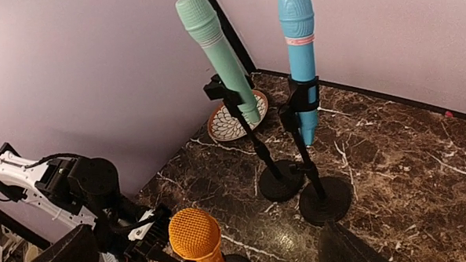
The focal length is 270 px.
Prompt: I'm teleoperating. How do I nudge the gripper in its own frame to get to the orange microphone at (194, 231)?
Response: Move 1.2cm left, 10.2cm down and 8.6cm forward.

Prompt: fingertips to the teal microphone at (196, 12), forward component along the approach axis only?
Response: About 27.4cm along the axis.

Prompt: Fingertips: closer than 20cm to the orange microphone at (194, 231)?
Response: yes

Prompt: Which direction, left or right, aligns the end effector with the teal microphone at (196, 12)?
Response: From what I can see, left.

